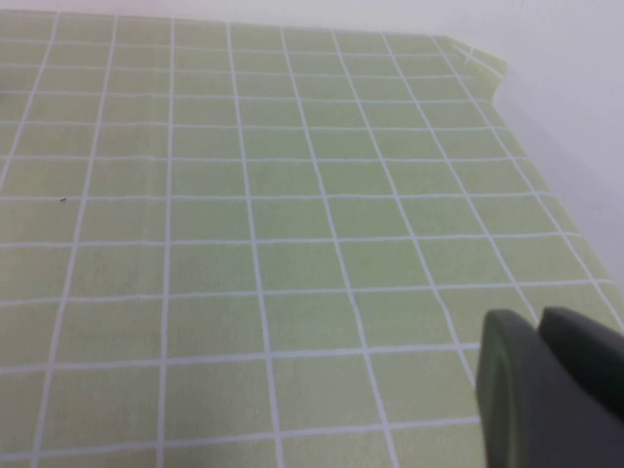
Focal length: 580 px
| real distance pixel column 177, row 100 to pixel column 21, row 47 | 14cm. |
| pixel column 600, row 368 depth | 9cm. |
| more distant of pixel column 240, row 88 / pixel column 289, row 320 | Pixel column 240, row 88. |
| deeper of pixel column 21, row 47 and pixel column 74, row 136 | Pixel column 21, row 47. |
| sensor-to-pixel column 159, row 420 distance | 25cm. |
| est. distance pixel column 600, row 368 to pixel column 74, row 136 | 37cm. |
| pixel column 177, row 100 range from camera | 44cm. |
